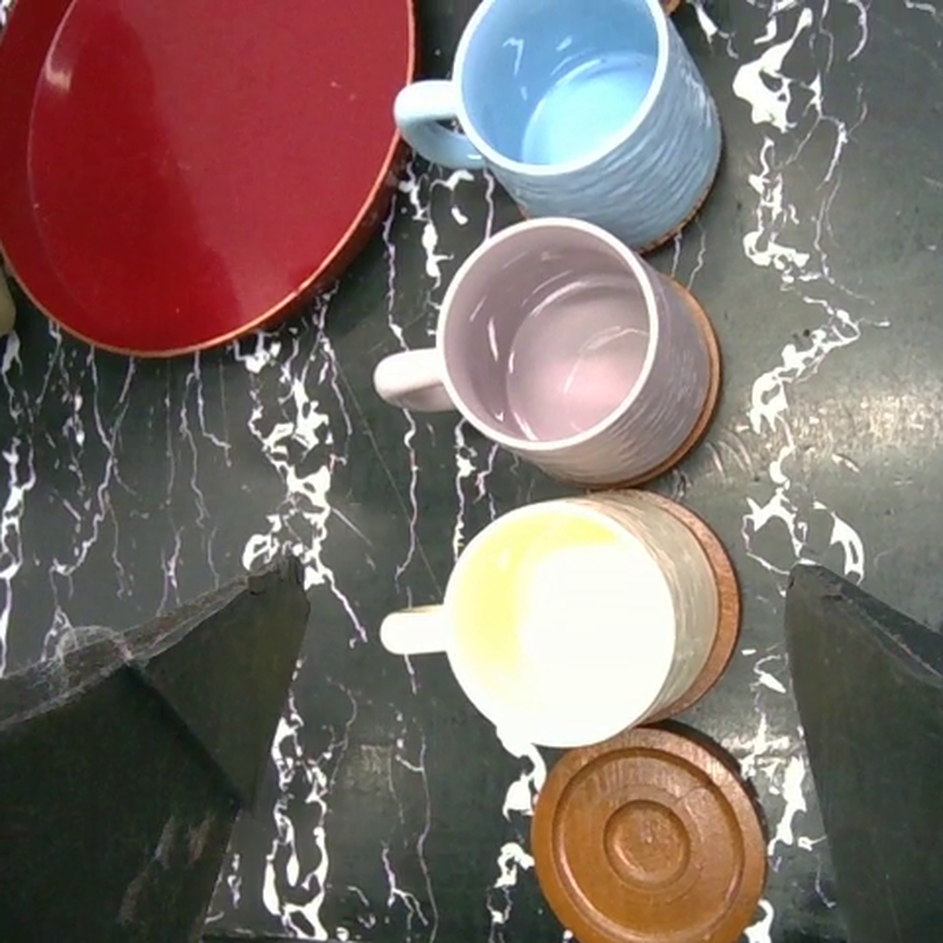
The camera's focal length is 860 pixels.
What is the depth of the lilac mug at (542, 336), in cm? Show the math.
Physical span ≈ 13.0 cm
Endpoints: (446, 293), (711, 412)
Span in pixels = √((711 − 446)² + (412 − 293)²) = 290 px
Depth = focal length × physical span / span in pixels = 860 × 13.0 / 290 = 38.6 cm
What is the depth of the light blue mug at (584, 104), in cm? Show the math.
Physical span ≈ 12.2 cm
Endpoints: (454, 63), (720, 147)
Span in pixels = √((720 − 454)² + (147 − 63)²) = 279 px
Depth = focal length × physical span / span in pixels = 860 × 12.2 / 279 = 37.6 cm
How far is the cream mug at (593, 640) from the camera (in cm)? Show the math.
Physical span ≈ 9.5 cm
Endpoints: (489, 525), (661, 714)
Span in pixels = √((661 − 489)² + (714 − 525)²) = 256 px
Depth = focal length × physical span / span in pixels = 860 × 9.5 / 256 = 31.9 cm
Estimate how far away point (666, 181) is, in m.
0.361
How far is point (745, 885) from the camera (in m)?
0.371
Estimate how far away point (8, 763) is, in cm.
7.2
